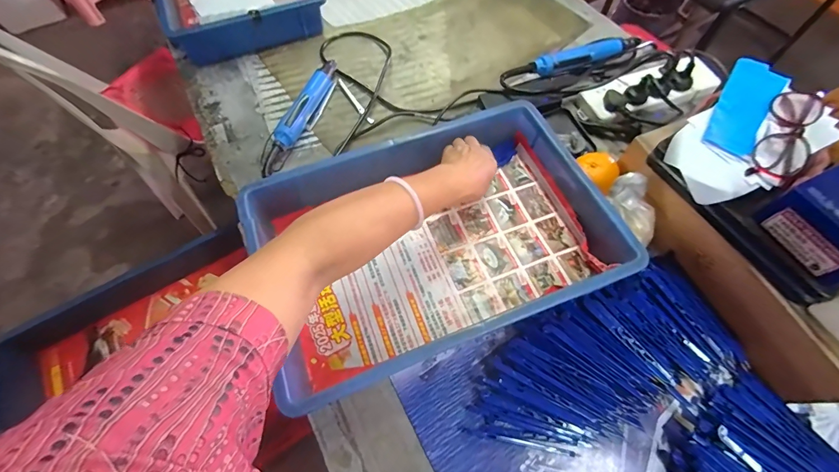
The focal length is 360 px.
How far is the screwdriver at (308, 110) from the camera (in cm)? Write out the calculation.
Edges: (336, 62), (277, 144)
Physical size across the view ≈ 17.4 cm
Apparent size = sqrt((336 - 277)^2 + (144 - 62)^2) = 101 px
Distance from the camera = focal length * physical size / apparent size = 360 * 17.4 / 101 = 62.0 cm
